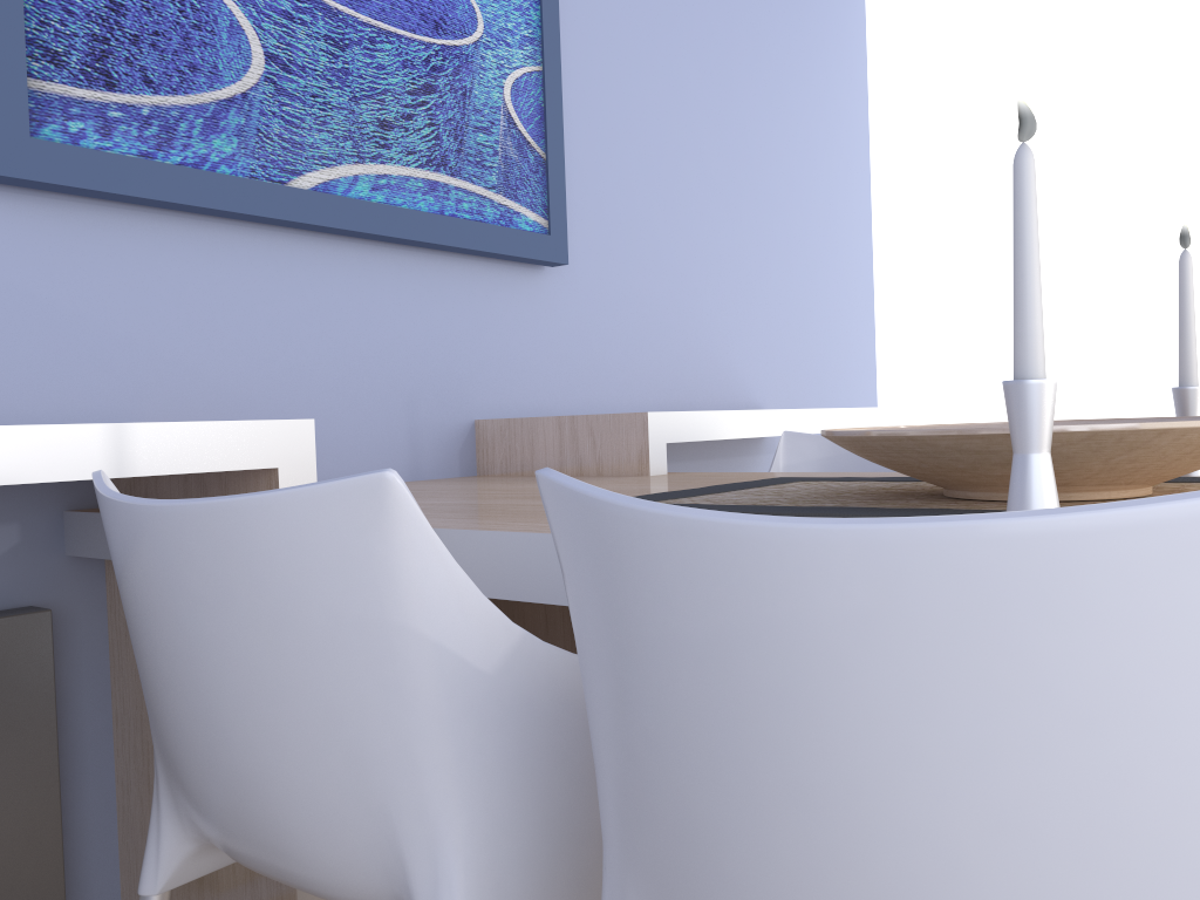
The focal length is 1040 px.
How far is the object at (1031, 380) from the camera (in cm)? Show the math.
Edges: (1023, 101), (1033, 508)
Real size ≈ 32.4 cm
Size in pixels = sqrt((1033 - 1023)^2 + (508 - 101)^2) = 407 px
Depth = focal length * real size / size in pixels = 1040 * 32.4 / 407 = 82.8 cm
